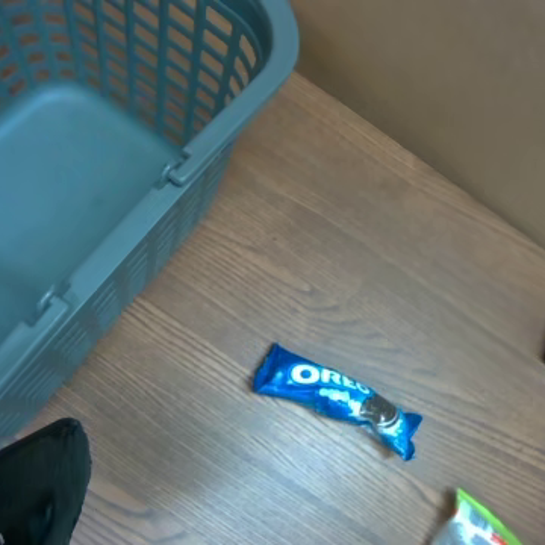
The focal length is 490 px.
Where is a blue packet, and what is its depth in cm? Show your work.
Position in the image: (294, 379)
Endpoints: (261, 365), (412, 434)
Apparent size = sqrt((412 - 261)**2 + (434 - 365)**2) = 166 px
Real size ~ 17.8 cm
Distance = focal length * real size / apparent size = 490 * 17.8 / 166 = 52.5 cm
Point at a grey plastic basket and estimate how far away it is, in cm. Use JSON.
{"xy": [55, 112], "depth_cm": 54.8}
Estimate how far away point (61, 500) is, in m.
0.09
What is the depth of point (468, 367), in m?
0.62
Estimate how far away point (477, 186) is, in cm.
69.5
